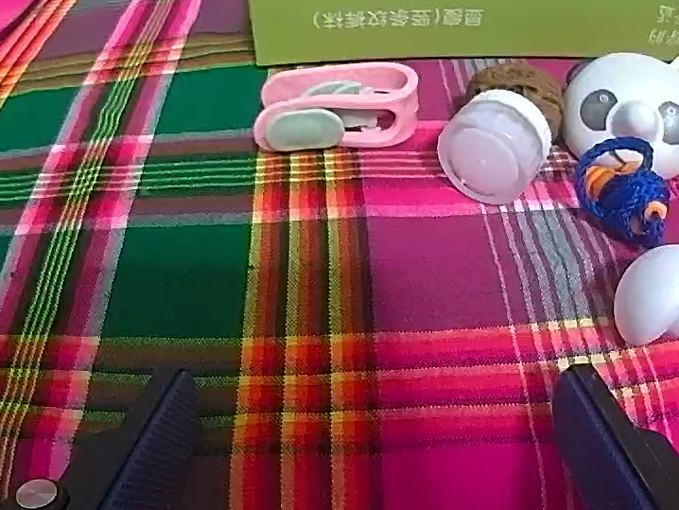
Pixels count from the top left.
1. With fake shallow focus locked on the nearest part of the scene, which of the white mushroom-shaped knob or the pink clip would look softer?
the pink clip
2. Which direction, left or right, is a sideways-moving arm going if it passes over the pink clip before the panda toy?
right
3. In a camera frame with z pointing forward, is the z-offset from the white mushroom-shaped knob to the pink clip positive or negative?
positive
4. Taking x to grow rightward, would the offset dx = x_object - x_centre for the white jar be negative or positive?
positive
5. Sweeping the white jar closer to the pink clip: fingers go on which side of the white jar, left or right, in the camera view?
right
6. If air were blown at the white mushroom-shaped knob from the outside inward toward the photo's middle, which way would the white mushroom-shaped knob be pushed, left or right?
left
